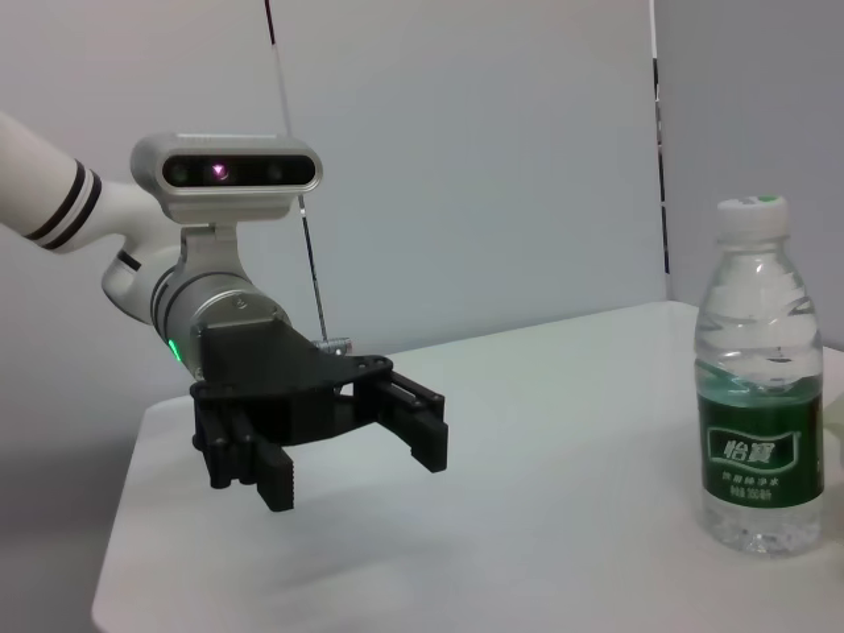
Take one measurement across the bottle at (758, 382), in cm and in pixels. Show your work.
Real span ≈ 18.3 cm
Edges: (755, 197), (762, 554)
Apparent span = √((762 − 755)² + (554 − 197)²) = 357 px
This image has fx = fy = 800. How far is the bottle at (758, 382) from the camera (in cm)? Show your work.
Distance from the camera = focal length × real span ÷ apparent span = 800 × 18.3 ÷ 357 = 41.0 cm
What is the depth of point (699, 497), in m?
0.484
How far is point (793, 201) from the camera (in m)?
0.725
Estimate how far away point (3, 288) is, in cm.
78.2
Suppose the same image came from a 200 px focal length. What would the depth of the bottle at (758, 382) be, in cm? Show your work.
Distance from the camera = focal length × real span ÷ apparent span = 200 × 18.3 ÷ 357 = 10.3 cm
